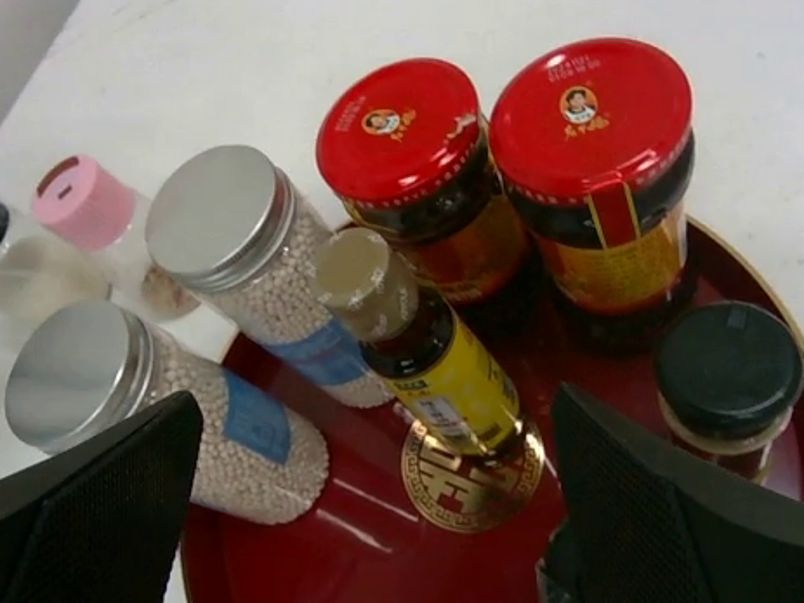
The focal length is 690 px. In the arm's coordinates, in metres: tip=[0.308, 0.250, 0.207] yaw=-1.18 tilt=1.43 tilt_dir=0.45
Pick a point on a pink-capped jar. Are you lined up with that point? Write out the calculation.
Pink-capped jar: at (84, 202)
Going straight down, the gripper lands at: (554, 561)
Error right in the image ≈ -0.206 m
Error up in the image ≈ 0.182 m
Image right, in the arm's axes = (cos(yaw), sin(yaw)) = (cos(-1.18), sin(-1.18)) = (0.381, -0.925)
Image up, in the arm's axes = (-sin(yaw), cos(yaw)) = (0.925, 0.381)
Move = error right × image right + error up × image up = -0.206 × (0.381, -0.925) + 0.182 × (0.925, 0.381) = (0.090, 0.260) m
Goal = tip + move = (0.308, 0.250) + (0.090, 0.260) = (0.398, 0.510) m
Distance to move = √(0.090² + 0.260²) = 0.275 m
Lined up (within 0.02 m)? 0.275 ≥ 0.02, so no
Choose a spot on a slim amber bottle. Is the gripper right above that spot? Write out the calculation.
Slim amber bottle: at (434, 364)
Going straight down, the gripper lands at: (554, 561)
Error right in the image ≈ -0.014 m
Error up in the image ≈ 0.049 m
Image right, in the arm's axes = (cos(yaw), sin(yaw)) = (cos(-1.18), sin(-1.18)) = (0.381, -0.925)
Image up, in the arm's axes = (-sin(yaw), cos(yaw)) = (0.925, 0.381)
Move = error right × image right + error up × image up = -0.014 × (0.381, -0.925) + 0.049 × (0.925, 0.381) = (0.040, 0.032) m
Goal = tip + move = (0.308, 0.250) + (0.040, 0.032) = (0.348, 0.282) m
Distance to move = √(0.040² + 0.032²) = 0.051 m
Lined up (within 0.02 m)? 0.051 ≥ 0.02, so no
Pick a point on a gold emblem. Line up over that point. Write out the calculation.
Gold emblem: at (466, 494)
Going straight down, the gripper lands at: (554, 561)
Error right in the image ≈ -0.037 m
Error up in the image ≈ 0.033 m
Image right, in the arm's axes = (cos(yaw), sin(yaw)) = (cos(-1.18), sin(-1.18)) = (0.381, -0.925)
Image up, in the arm's axes = (-sin(yaw), cos(yaw)) = (0.925, 0.381)
Move = error right × image right + error up × image up = -0.037 × (0.381, -0.925) + 0.033 × (0.925, 0.381) = (0.016, 0.047) m
Goal = tip + move = (0.308, 0.250) + (0.016, 0.047) = (0.324, 0.297) m
Distance to move = √(0.016² + 0.047²) = 0.050 m
Lined up before the move (within 0.02 m)? 0.050 ≥ 0.02, so no
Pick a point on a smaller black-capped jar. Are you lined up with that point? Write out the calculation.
Smaller black-capped jar: at (731, 372)
Going straight down, the gripper lands at: (554, 561)
Error right in the image ≈ 0.079 m
Error up in the image ≈ 0.026 m
Image right, in the arm's axes = (cos(yaw), sin(yaw)) = (cos(-1.18), sin(-1.18)) = (0.381, -0.925)
Image up, in the arm's axes = (-sin(yaw), cos(yaw)) = (0.925, 0.381)
Move = error right × image right + error up × image up = 0.079 × (0.381, -0.925) + 0.026 × (0.925, 0.381) = (0.054, -0.063) m
Goal = tip + move = (0.308, 0.250) + (0.054, -0.063) = (0.362, 0.187) m
Distance to move = √(0.054² + (-0.063)²) = 0.083 m
Lined up (within 0.02 m)? 0.083 ≥ 0.02, so no
